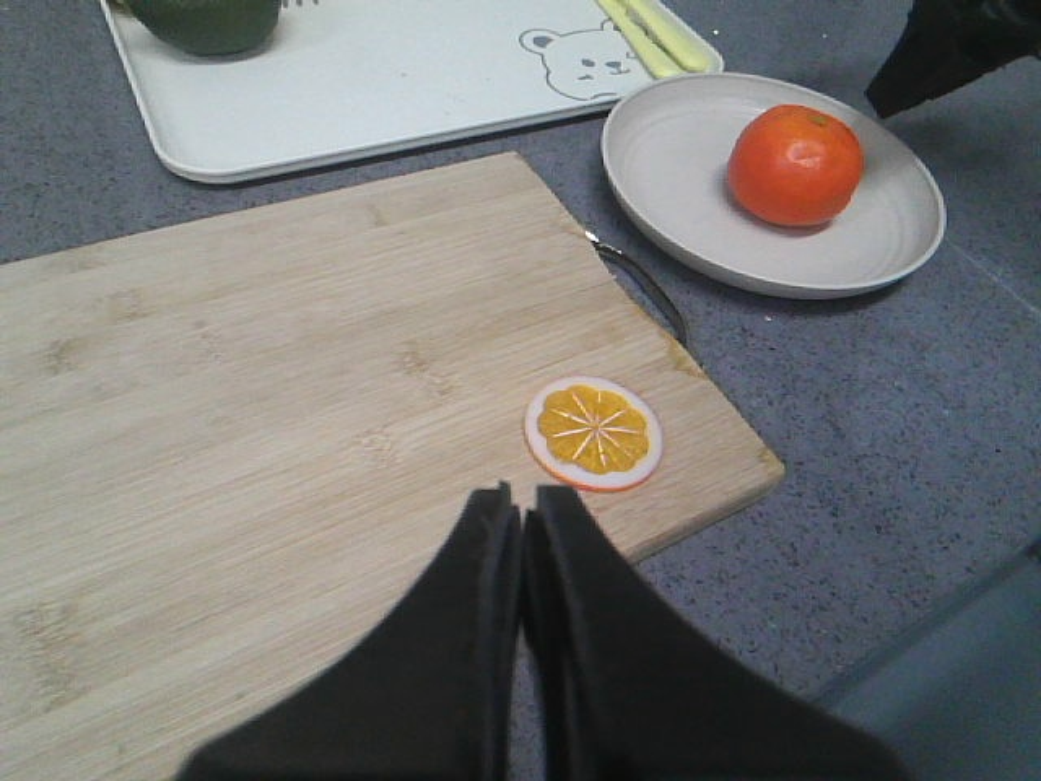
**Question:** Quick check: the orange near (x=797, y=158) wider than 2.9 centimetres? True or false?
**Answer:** True

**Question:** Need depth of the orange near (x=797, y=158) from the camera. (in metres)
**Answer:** 0.429

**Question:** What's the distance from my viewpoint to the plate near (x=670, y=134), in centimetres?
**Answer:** 50.8

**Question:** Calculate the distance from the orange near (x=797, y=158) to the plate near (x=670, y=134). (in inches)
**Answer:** 4.0

